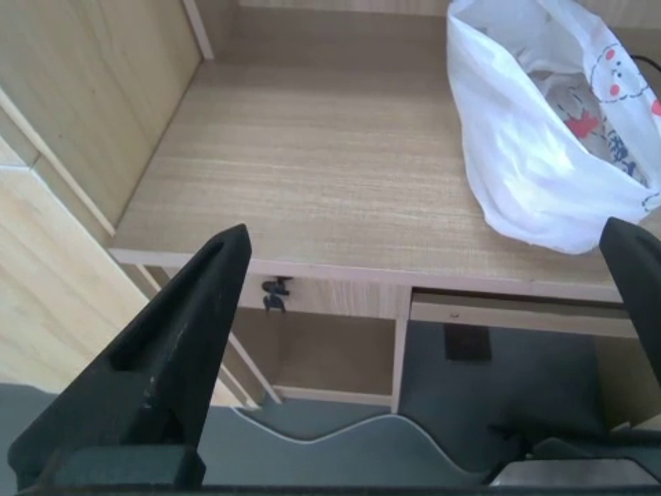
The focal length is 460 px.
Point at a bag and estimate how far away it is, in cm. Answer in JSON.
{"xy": [576, 149], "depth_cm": 37.6}
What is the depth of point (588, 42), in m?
0.525
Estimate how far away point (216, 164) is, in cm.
53.2
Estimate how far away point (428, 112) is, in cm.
58.9
